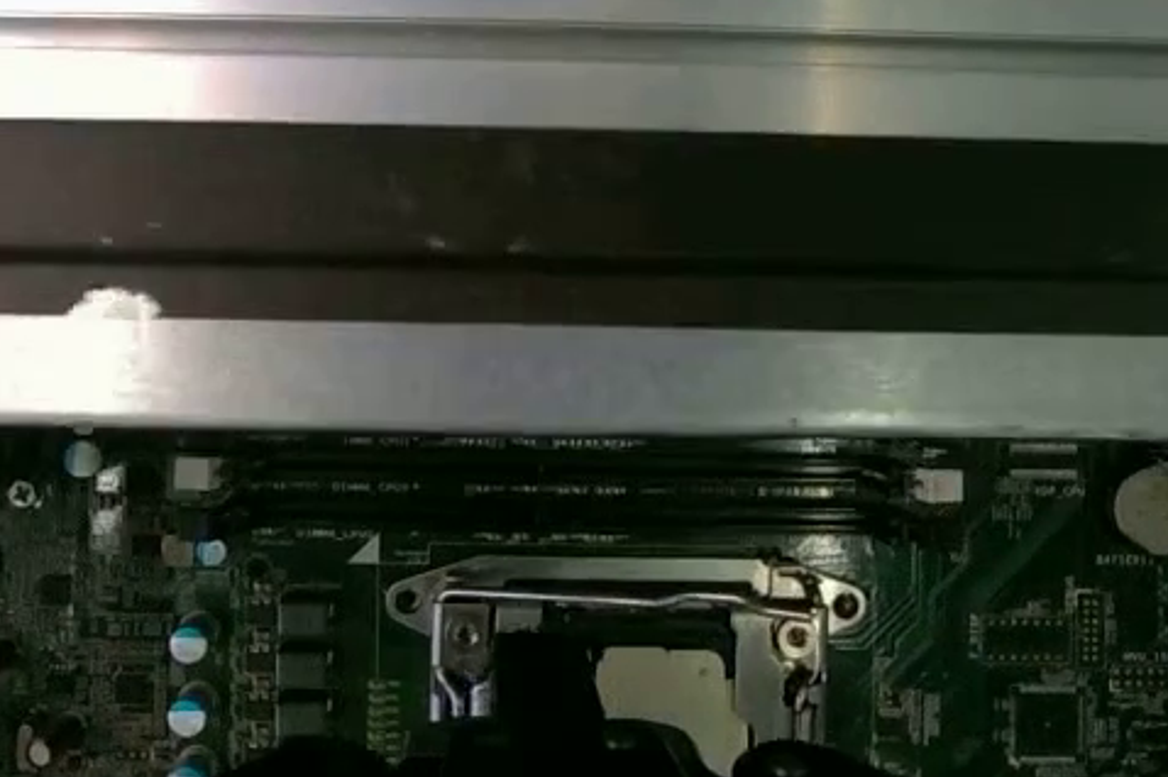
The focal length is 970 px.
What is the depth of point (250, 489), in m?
0.205
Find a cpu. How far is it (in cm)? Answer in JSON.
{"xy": [668, 685], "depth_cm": 20.1}
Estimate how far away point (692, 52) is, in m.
0.231
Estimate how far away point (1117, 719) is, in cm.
21.1
